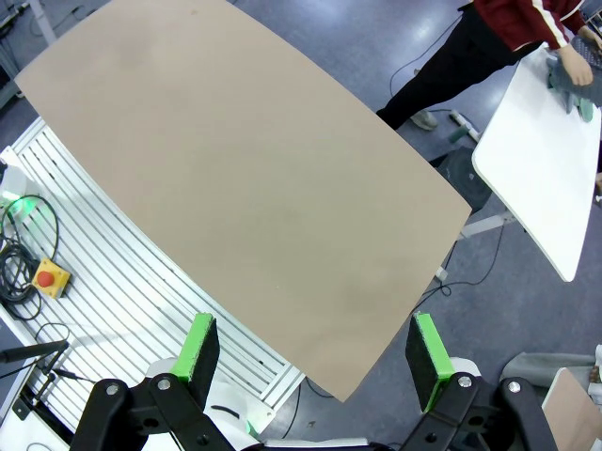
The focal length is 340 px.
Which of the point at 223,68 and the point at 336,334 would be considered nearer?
the point at 336,334

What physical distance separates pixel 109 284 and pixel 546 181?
1383 mm

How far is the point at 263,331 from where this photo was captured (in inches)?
26.21

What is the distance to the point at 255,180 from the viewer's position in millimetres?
726

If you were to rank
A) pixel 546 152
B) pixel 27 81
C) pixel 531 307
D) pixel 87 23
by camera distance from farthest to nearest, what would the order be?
pixel 531 307
pixel 546 152
pixel 87 23
pixel 27 81

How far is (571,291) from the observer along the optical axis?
6.667 ft

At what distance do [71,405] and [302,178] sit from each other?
0.815m

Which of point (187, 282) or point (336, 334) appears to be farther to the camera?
point (187, 282)

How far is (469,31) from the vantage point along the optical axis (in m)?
0.962

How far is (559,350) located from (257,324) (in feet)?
7.989

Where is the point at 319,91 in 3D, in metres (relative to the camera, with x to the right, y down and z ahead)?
(0.043, -0.357, 0.813)

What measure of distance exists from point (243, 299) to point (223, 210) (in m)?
0.187

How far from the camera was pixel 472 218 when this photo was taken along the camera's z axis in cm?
186.4

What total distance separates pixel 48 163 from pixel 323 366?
889 mm

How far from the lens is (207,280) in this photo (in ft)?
2.166

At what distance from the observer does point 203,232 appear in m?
0.677

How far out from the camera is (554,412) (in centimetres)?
92.0

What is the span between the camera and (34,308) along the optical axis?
667 millimetres

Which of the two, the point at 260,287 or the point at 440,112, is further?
the point at 440,112

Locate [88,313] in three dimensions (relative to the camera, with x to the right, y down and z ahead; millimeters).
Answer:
(-525, 199, 707)

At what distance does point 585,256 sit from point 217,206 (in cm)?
296.4

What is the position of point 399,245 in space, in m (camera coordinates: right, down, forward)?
(0.226, 0.031, 0.773)

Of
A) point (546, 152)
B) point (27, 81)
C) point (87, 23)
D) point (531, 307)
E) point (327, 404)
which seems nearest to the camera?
point (27, 81)
